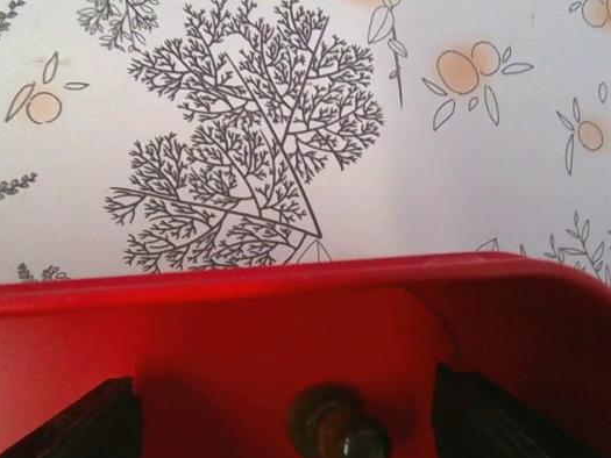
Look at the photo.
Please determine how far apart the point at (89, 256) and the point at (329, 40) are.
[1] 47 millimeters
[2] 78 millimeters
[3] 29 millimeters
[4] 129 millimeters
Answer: 2
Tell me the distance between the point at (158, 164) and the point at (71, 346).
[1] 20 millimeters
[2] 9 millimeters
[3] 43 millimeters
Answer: 3
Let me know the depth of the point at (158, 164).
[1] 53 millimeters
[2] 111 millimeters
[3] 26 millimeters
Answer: 2
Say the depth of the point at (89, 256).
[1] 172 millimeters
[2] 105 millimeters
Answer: 2
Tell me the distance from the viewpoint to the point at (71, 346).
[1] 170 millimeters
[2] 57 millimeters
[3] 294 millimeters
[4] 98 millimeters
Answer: 4
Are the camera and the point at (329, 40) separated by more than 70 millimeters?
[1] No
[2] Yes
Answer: 2
